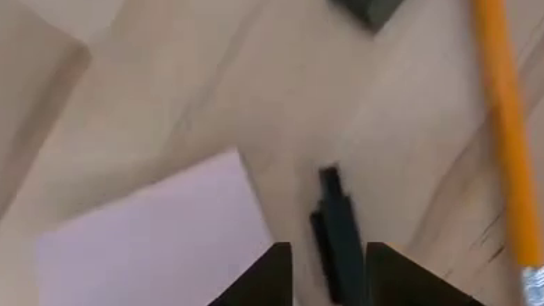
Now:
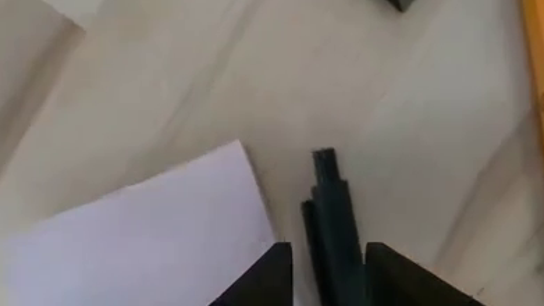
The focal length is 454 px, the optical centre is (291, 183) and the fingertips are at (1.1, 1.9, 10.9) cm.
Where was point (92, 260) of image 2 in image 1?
[109, 258]
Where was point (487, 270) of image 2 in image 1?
[453, 257]
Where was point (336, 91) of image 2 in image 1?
[317, 104]
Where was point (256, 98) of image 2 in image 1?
[248, 111]
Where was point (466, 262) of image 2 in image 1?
[436, 250]
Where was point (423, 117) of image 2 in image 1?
[394, 128]
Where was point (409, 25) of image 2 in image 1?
[381, 44]
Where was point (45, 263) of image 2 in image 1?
[66, 261]
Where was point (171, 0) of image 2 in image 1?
[172, 24]
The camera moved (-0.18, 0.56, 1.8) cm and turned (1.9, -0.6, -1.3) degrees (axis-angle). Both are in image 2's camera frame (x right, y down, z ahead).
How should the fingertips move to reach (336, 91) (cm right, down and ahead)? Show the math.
Same point in image 1: (317, 104)
Lens distortion: small
With the camera's turn undone = (317, 104) rotated by (-1.9, 0.6, 1.3) degrees = (323, 120)
Parallax in y = 120 - 91 = 29 px
Pixels from centre = 120 - 183 = -63 px
Depth = (focal length × move down - pixels from centre × move ahead) / parallax = (454 × 0.56 - (-63) × 1.8) / 29 = (254.24 - (-113.4)) / 29 = 367.64 / 29 = 12.7 cm
Right of the camera = (x - centre x) × depth / focal length = (336 - 291) × 12.7 / 454 = 1.3 cm
Down from the camera = (y - centre y) × depth / focal length = (91 - 183) × 12.7 / 454 = -2.6 cm
From the fingertips = (right, down, depth) - fingertips = (1.3, -2.6, 12.7) - (1.1, 1.9, 10.9) = (0.2, -4.5, 1.8) cm
Would the fingertips close on that exact spot? no
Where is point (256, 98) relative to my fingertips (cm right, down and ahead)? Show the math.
Same point in image 1: (248, 111)
Lens distortion: small
With the camera's turn undone = (248, 111) rotated by (-1.9, 0.6, 1.3) degrees = (254, 126)
Parallax in y = 126 - 98 = 28 px
Pixels from centre = 126 - 183 = -57 px
Depth = (focal length × move down - pixels from centre × move ahead) / parallax = (454 × 0.56 - (-57) × 1.8) / 28 = (254.24 - (-102.6)) / 28 = 356.84 / 28 = 12.7 cm
Right of the camera = (x - centre x) × depth / focal length = (256 - 291) × 12.7 / 454 = -1.0 cm
Down from the camera = (y - centre y) × depth / focal length = (98 - 183) × 12.7 / 454 = -2.4 cm
From the fingertips = (right, down, depth) - fingertips = (-1.0, -2.4, 12.7) - (1.1, 1.9, 10.9) = (-2.1, -4.3, 1.8) cm
Would the fingertips close on that exact spot? no
